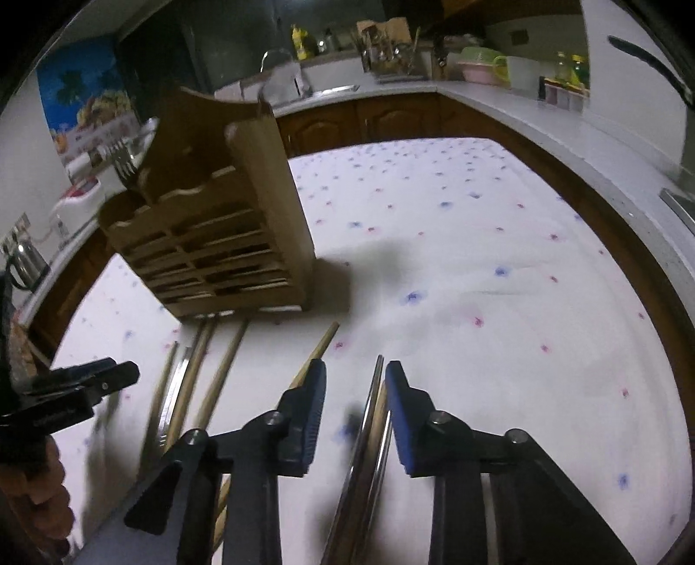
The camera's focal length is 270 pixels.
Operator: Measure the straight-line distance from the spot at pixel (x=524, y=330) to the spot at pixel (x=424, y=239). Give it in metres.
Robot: About 0.116 metres apart.
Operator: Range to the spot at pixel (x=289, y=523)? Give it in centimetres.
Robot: That's 10.1 centimetres.
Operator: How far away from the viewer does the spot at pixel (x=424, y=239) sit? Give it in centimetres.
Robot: Its depth is about 22.4 centimetres.
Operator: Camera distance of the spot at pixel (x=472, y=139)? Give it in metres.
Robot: Estimated at 0.388 metres.
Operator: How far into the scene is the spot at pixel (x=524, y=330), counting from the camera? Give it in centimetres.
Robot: Its depth is about 14.7 centimetres.
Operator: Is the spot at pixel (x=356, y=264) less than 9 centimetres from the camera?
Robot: No
